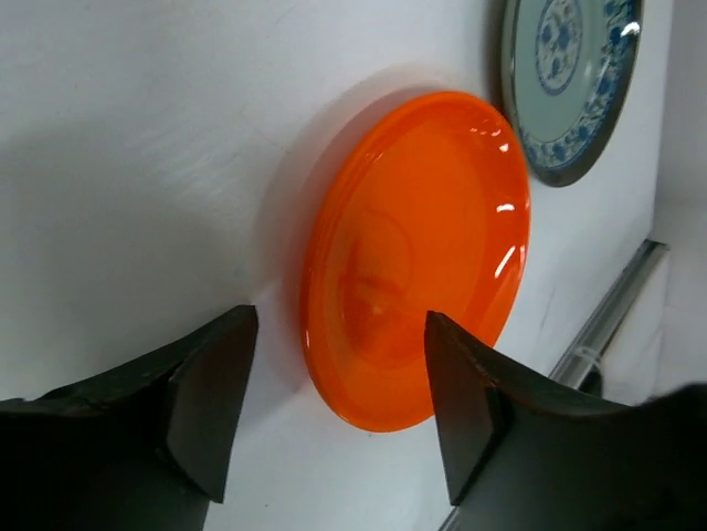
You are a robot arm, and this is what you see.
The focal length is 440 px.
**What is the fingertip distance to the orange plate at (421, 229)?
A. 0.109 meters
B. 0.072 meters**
B

